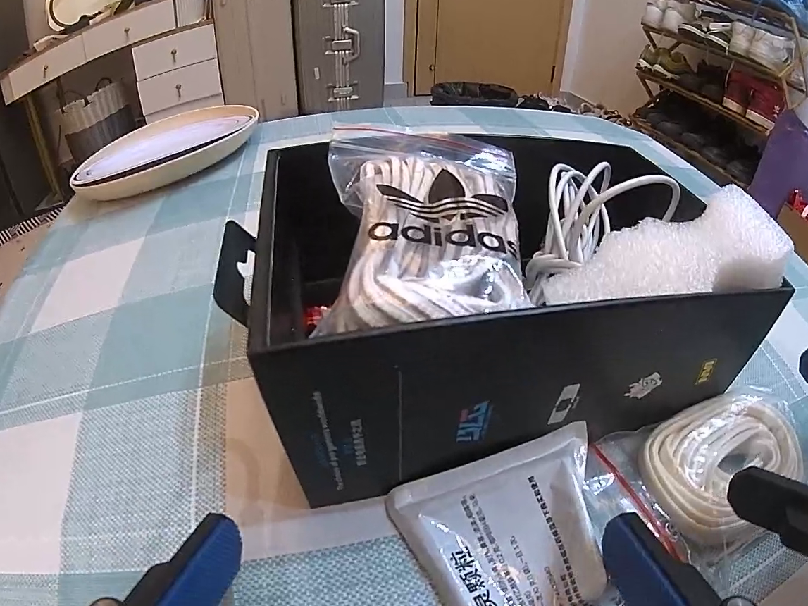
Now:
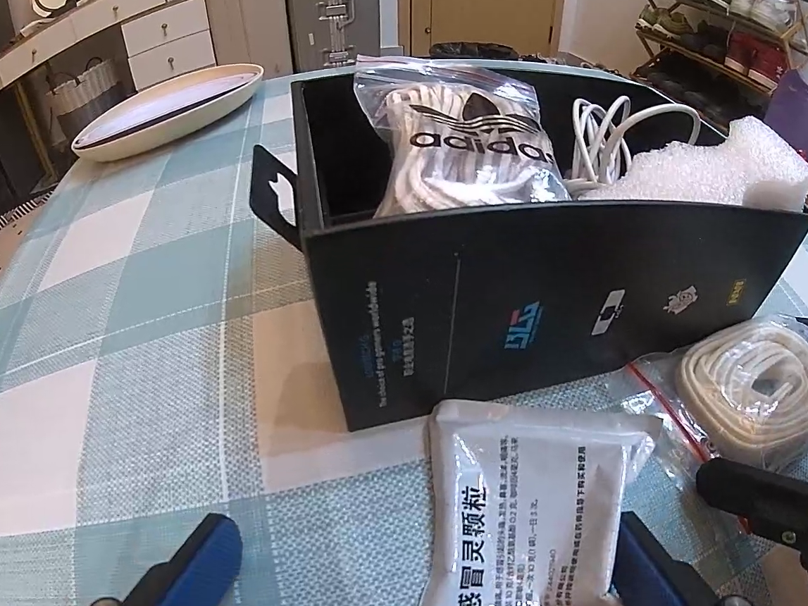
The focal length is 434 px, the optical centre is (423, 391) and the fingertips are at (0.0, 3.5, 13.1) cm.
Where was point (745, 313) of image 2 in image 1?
[717, 388]
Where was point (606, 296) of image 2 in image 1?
[560, 390]
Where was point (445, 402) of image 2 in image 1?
[399, 488]
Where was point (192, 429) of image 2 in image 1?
[167, 494]
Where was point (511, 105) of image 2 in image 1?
[483, 179]
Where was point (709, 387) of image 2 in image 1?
[671, 469]
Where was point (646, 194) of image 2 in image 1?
[611, 282]
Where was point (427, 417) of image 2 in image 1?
[384, 498]
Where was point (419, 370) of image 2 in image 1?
[372, 461]
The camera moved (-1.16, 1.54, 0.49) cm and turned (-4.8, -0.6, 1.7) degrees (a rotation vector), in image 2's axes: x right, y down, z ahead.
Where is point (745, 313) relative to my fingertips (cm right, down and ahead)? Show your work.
In image 1: (717, 388)
Lens distortion: too large to triangulate
Depth by eye ≈ 14.5 cm
Right of the camera ≈ 13.7 cm
Down from the camera ≈ -3.3 cm
From the fingertips = (right, down, depth) - fingertips = (13.7, -3.3, 14.5) - (0.0, 3.5, 13.1) = (13.7, -6.8, 1.4) cm
Is that point where the fingertips would close? no
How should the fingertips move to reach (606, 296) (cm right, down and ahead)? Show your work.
In image 1: (560, 390)
Lens distortion: too large to triangulate
Depth by eye ≈ 11.2 cm
Right of the camera ≈ 5.1 cm
Down from the camera ≈ -2.7 cm
From the fingertips = (right, down, depth) - fingertips = (5.1, -2.7, 11.2) - (0.0, 3.5, 13.1) = (5.1, -6.2, -1.9) cm
Is that point where the fingertips would close? no
